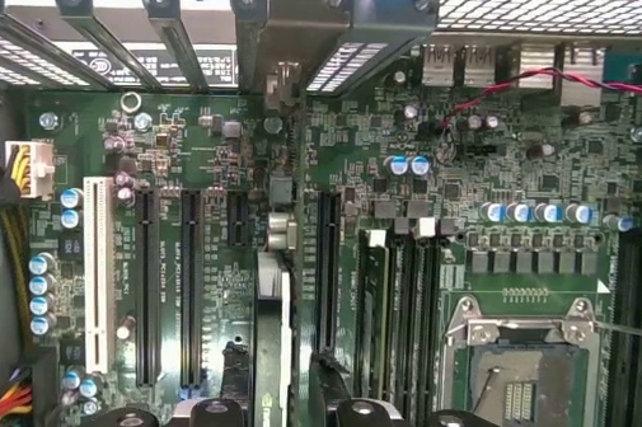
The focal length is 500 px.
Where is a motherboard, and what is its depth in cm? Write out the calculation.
Position in the image: (431, 248)
Opposite edges: (44, 307), (616, 267)
Apparent span = √((616 - 44)² + (307 - 267)²) = 573 px
Real span ≈ 26.7 cm
Depth = focal length × real span / apparent span = 500 × 26.7 / 573 = 23.3 cm
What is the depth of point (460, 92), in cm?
22.4
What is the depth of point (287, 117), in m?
0.225
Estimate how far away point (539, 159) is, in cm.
22.9
